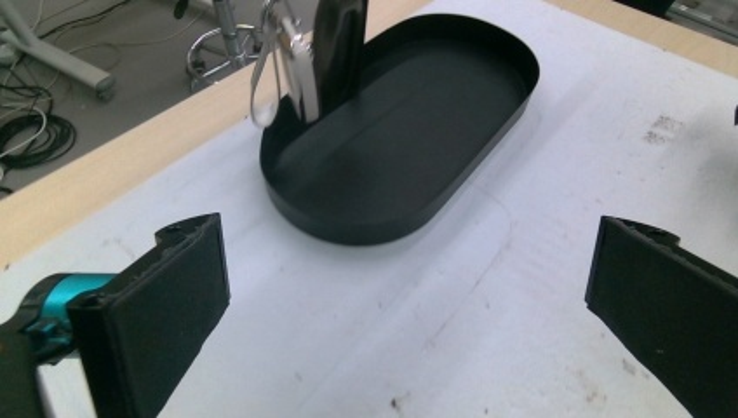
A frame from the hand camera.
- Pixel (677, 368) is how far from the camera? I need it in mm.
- 70 mm
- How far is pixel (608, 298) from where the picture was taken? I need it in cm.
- 8.9 cm
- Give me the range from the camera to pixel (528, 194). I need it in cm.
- 30.5 cm
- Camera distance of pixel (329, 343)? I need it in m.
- 0.229 m
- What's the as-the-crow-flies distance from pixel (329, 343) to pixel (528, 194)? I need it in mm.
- 195 mm
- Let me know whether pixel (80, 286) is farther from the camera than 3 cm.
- yes
